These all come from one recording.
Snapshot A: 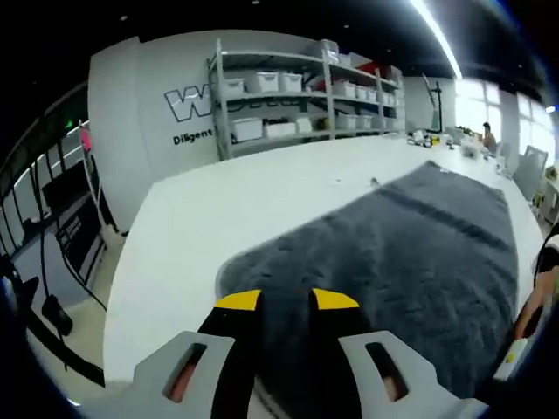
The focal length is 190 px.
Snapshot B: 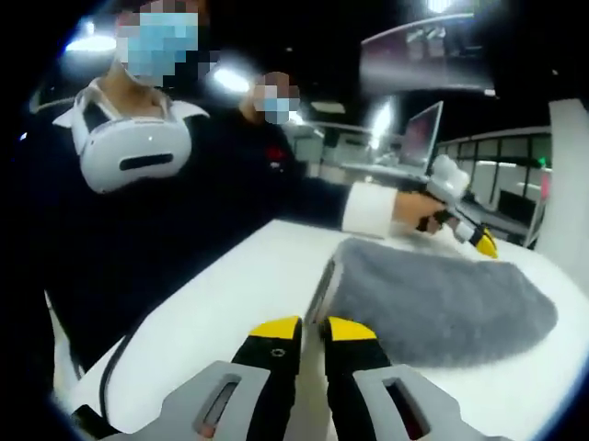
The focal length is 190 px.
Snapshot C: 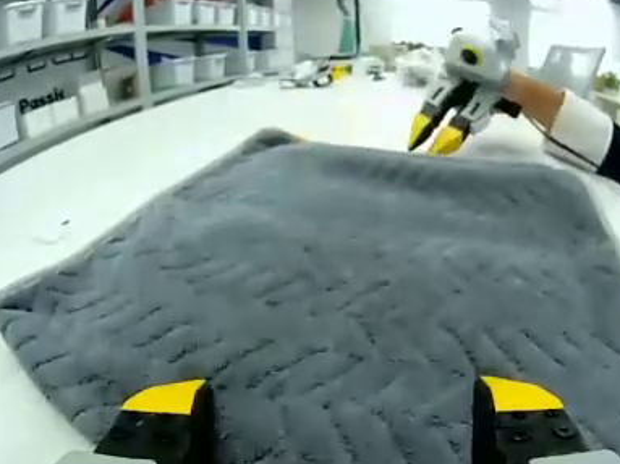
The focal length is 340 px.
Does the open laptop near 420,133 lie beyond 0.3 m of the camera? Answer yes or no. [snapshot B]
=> Yes.
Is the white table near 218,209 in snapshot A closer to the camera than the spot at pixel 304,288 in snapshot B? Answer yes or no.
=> No.
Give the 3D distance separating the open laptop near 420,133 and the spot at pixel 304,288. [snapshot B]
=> Approximately 0.643 m.
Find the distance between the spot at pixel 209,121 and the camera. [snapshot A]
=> Approximately 2.122 m.
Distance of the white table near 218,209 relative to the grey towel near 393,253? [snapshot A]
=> Approximately 0.305 m.
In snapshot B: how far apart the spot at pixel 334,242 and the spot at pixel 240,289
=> Approximately 0.175 m.
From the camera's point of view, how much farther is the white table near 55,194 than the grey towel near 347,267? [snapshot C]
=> Approximately 0.164 m.
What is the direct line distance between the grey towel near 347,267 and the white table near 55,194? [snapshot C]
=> Approximately 0.398 m.
